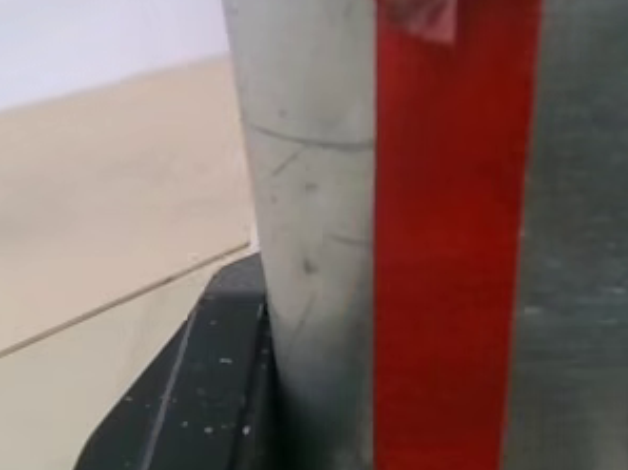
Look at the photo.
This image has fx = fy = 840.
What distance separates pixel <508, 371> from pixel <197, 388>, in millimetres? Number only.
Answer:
25
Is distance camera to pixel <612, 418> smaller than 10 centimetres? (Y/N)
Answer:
Y
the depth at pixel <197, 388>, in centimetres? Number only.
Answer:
6.9
